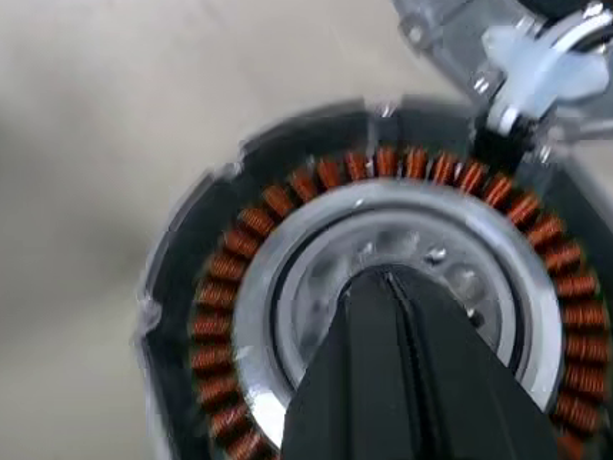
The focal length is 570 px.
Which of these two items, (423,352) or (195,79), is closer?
(423,352)

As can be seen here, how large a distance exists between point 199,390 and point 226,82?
0.302ft

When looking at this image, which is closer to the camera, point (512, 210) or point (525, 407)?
point (525, 407)

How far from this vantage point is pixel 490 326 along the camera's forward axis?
0.323ft

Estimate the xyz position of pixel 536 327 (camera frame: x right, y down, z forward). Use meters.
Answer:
(0.040, 0.017, 0.098)

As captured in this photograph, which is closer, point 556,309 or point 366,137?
point 556,309

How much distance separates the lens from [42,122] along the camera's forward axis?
0.160 metres

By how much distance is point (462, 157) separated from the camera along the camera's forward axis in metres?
0.118

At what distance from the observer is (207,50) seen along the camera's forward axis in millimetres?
166

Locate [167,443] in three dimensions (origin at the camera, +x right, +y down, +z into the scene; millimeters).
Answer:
(-22, 35, 92)

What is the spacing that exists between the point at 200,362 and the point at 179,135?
0.239ft

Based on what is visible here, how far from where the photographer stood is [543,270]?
103mm

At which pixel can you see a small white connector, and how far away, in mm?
(532,69), 104 mm

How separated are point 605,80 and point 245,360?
0.082 metres

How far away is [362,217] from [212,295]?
0.106 ft

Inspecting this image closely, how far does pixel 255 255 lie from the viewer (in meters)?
0.111

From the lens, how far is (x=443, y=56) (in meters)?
0.112

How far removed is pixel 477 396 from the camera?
0.063 metres
